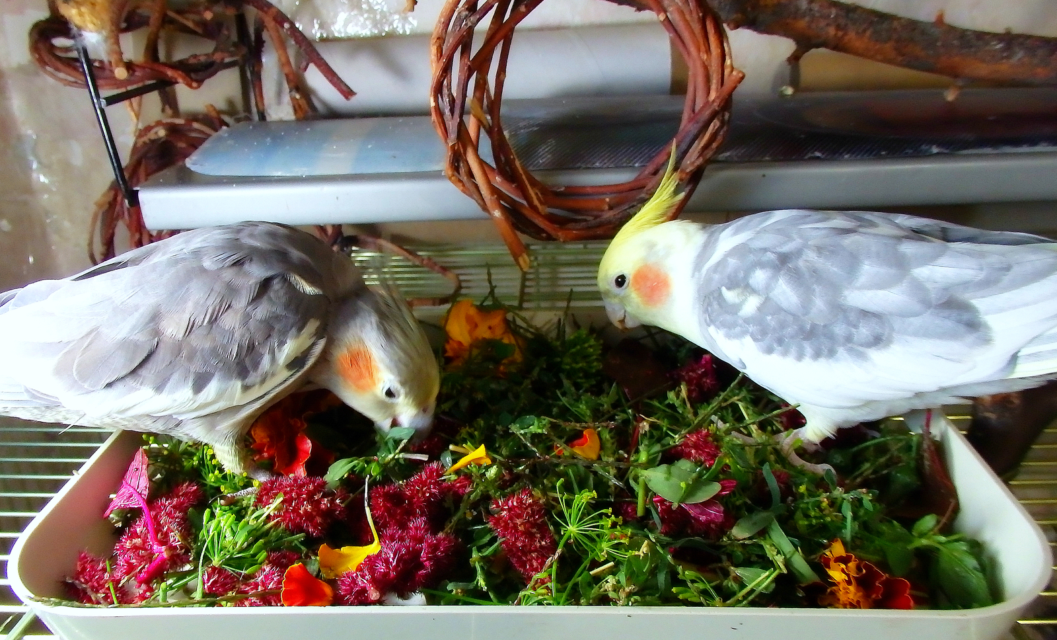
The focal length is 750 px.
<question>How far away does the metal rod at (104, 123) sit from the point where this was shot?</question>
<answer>around 37.1 cm</answer>
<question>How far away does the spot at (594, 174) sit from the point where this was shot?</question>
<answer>around 33.1 cm</answer>
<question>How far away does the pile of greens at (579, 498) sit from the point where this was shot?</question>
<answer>around 26.9 cm</answer>
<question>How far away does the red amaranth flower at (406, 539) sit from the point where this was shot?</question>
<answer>around 26.3 cm</answer>
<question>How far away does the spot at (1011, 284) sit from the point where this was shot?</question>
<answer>around 26.3 cm</answer>
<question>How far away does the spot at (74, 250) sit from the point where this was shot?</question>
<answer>around 46.5 cm</answer>
